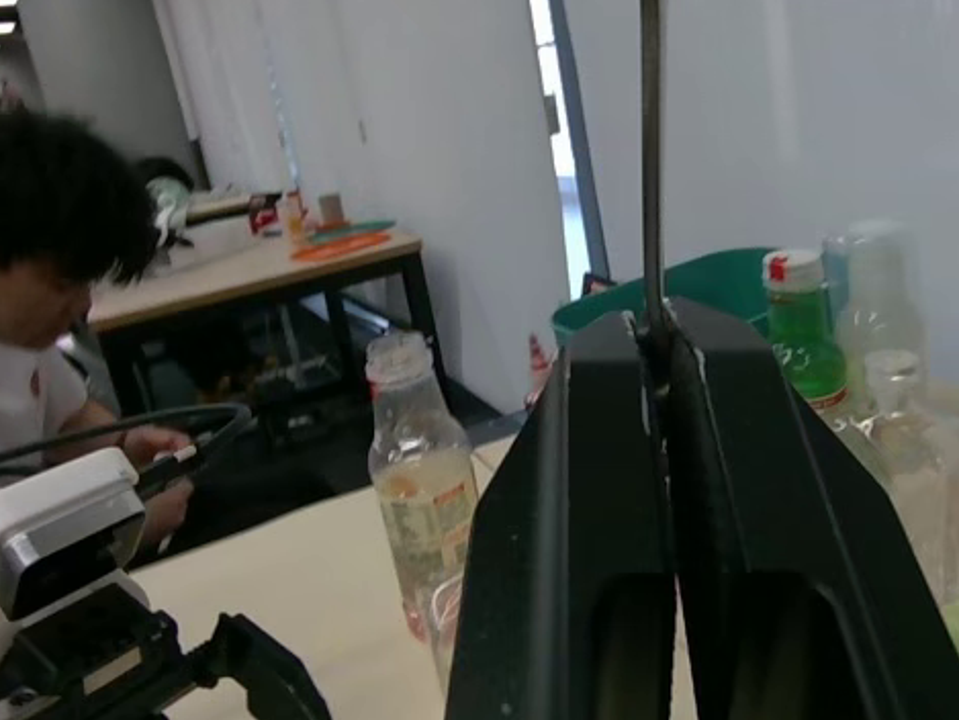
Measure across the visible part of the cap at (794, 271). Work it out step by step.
True span ≈ 3.8 cm
Edge pixels: (763, 271), (823, 271)
Span in the image = 823 − 763 = 60 px
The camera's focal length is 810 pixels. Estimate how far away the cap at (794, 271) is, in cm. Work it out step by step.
Distance from the camera = focal length × true span ÷ span in the image = 810 × 3.8 ÷ 60 = 51.3 cm
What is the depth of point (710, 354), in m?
0.075
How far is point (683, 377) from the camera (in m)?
0.077
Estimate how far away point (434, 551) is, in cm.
48.8
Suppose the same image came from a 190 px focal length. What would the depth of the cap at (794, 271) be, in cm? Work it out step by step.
Distance from the camera = focal length × true span ÷ span in the image = 190 × 3.8 ÷ 60 = 12.0 cm
